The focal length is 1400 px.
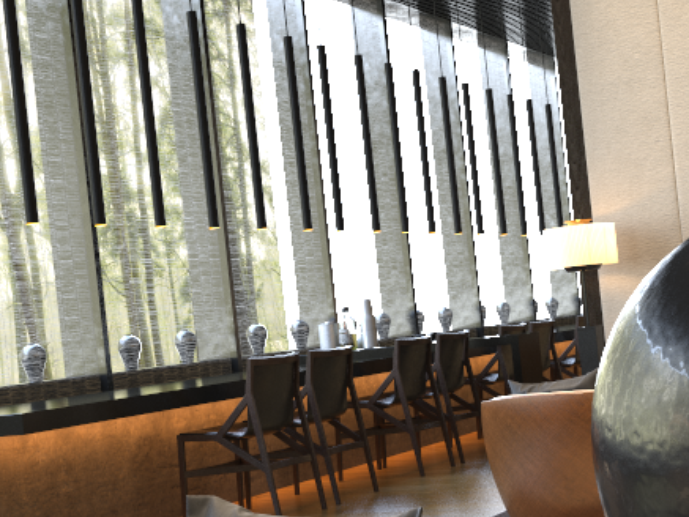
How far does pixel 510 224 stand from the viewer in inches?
605

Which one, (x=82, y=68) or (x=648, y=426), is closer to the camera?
(x=648, y=426)

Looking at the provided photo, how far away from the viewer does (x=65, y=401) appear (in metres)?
7.16

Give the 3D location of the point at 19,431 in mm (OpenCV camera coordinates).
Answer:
(-1397, 747, 6074)

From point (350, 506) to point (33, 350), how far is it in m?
2.45

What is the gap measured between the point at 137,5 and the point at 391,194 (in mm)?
5549

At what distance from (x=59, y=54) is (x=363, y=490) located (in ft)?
11.6

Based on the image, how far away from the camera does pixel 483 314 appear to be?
14447 millimetres

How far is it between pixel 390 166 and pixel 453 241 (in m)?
1.36

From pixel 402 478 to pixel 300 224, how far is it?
3969 mm

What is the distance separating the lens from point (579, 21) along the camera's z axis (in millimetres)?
7546

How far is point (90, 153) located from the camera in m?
7.28

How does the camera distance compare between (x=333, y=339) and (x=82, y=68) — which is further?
(x=333, y=339)

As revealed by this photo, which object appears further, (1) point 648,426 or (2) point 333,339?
(2) point 333,339

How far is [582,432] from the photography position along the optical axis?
16.5 feet

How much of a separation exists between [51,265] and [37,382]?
66.0 ft

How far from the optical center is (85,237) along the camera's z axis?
906 cm

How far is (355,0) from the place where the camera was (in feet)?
41.8

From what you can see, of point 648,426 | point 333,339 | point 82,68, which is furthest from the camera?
point 333,339

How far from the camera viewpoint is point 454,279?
47.1ft

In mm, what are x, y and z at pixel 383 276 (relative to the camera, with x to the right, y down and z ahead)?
(374, 173, 13080)

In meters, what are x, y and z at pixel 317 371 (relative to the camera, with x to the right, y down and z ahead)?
(-0.14, 0.60, 7.42)

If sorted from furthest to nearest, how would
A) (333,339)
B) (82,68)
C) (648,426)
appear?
(333,339), (82,68), (648,426)
